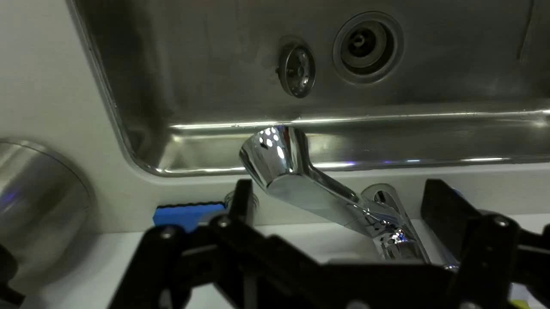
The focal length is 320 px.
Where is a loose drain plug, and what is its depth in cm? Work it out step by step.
Pixel: (297, 70)
Opposite edges: (291, 95), (301, 44)
Apparent size = √((301 − 291)² + (95 − 44)²) = 52 px
Actual size ≈ 8.2 cm
Depth = focal length × actual size / apparent size = 320 × 8.2 / 52 = 50.5 cm
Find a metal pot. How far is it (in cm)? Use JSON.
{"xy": [39, 201], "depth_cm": 40.8}
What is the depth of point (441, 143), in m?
0.513
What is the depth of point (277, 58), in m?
0.509
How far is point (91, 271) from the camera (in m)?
0.480
